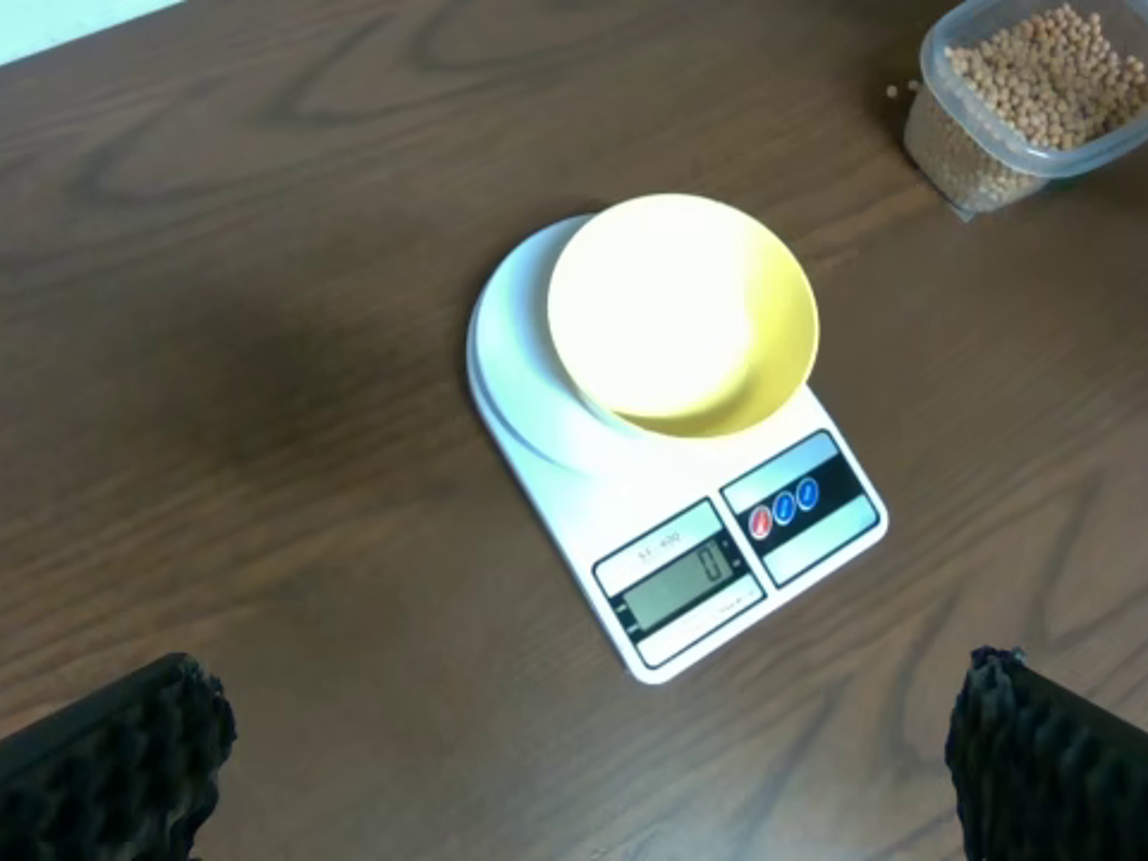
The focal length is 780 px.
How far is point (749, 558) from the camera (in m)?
0.371
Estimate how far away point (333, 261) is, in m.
0.420
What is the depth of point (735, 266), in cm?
37.8
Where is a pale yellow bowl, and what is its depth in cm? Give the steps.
Position in the image: (682, 314)
Edge pixels: (682, 197), (682, 436)
Apparent size = 436 − 197 = 239 px
Actual size ≈ 11.3 cm
Distance = focal length × actual size ÷ apparent size = 780 × 11.3 ÷ 239 = 36.9 cm
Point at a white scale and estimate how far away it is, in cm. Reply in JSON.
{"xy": [699, 527], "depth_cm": 37.0}
